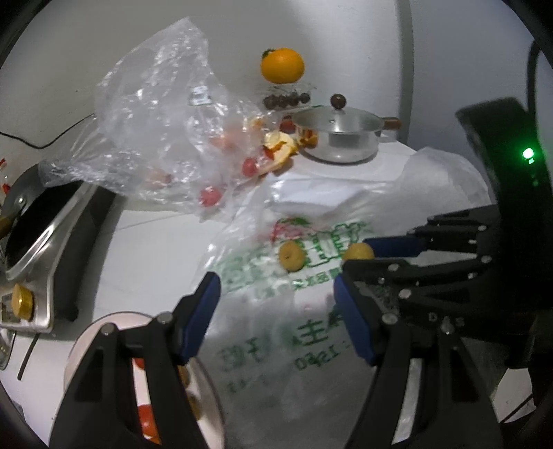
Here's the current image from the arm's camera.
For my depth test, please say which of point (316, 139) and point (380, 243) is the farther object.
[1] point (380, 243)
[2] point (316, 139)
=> [2] point (316, 139)
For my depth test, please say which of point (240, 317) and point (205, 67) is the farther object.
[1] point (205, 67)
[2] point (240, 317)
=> [1] point (205, 67)
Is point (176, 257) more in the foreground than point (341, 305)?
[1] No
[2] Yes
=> [1] No
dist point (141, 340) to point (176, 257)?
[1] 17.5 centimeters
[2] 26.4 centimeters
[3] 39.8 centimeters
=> [1] 17.5 centimeters
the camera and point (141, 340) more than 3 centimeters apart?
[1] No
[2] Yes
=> [2] Yes
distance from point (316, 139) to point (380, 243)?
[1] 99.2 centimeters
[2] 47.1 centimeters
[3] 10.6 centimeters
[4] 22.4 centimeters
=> [4] 22.4 centimeters
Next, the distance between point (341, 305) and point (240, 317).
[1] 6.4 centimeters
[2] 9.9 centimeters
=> [2] 9.9 centimeters
